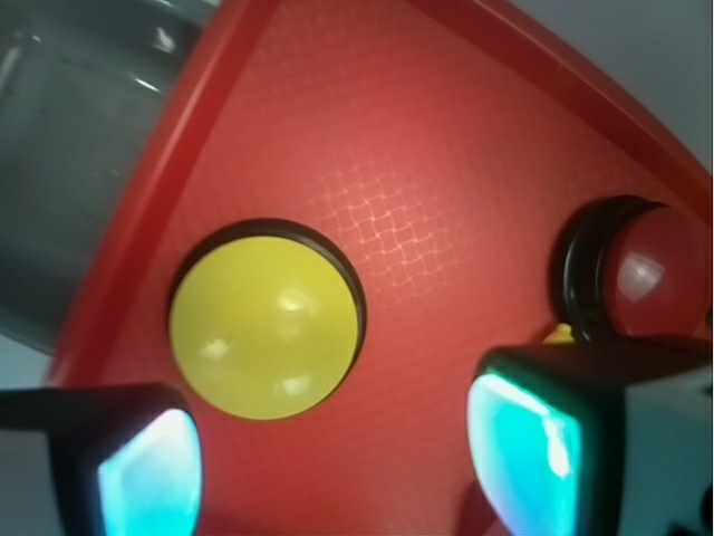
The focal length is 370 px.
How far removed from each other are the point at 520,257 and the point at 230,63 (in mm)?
159

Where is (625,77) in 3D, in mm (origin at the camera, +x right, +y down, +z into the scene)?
(154, -105, 181)

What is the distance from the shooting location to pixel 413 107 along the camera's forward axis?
0.168 meters

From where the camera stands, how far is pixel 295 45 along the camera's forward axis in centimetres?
15.8

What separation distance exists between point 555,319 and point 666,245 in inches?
2.41

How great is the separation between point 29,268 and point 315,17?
0.556ft

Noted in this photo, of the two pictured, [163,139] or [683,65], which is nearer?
[163,139]

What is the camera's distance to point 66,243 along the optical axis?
156 millimetres

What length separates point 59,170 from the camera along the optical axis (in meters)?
0.154

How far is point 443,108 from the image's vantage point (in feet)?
0.557

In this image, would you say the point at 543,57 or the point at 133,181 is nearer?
the point at 133,181

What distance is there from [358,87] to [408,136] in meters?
0.032

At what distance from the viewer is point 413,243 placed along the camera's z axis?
17.2cm

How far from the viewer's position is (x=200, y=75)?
0.138 metres

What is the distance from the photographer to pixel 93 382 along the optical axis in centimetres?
15.0

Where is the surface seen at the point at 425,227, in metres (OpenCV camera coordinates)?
(0.040, -0.021, 0.172)

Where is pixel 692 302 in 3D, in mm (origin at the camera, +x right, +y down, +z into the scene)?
(172, 14, 163)

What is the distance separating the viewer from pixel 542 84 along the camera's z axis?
17.4 centimetres

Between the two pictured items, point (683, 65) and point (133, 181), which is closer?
point (133, 181)

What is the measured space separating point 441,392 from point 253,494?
0.333ft

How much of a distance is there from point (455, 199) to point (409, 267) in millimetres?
39
